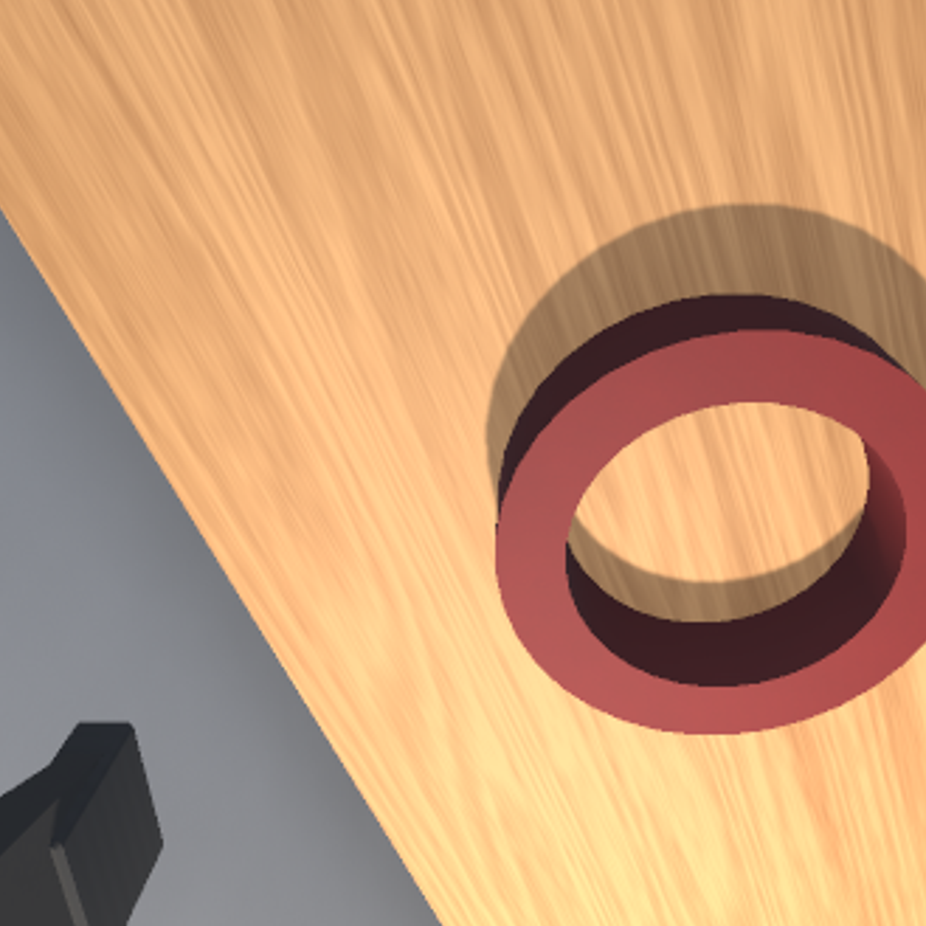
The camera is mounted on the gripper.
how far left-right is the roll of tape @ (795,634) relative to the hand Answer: Right 6 centimeters
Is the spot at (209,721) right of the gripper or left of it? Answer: Left
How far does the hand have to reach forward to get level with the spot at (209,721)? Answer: 7 centimeters
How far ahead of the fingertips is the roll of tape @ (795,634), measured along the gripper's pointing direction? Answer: 10 centimeters
